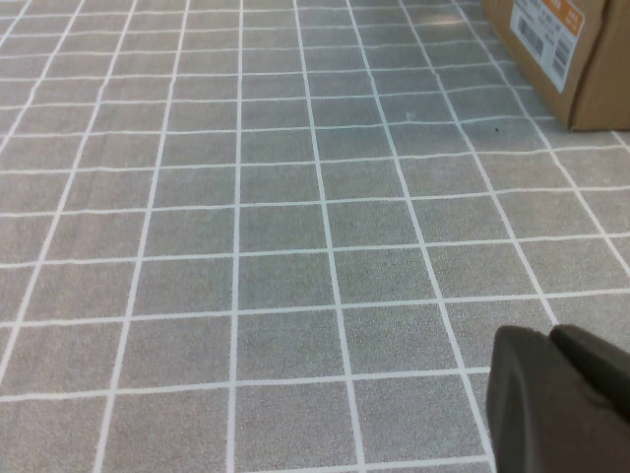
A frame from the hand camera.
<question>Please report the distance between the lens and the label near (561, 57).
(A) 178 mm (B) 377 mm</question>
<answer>B</answer>
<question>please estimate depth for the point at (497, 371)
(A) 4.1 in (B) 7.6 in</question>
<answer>A</answer>
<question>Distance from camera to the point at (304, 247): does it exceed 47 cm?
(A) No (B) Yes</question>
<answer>A</answer>
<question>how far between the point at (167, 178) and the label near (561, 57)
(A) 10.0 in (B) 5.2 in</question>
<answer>A</answer>
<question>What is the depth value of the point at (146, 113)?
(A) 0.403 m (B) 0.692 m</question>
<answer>A</answer>
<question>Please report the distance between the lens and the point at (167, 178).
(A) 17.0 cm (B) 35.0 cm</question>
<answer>B</answer>
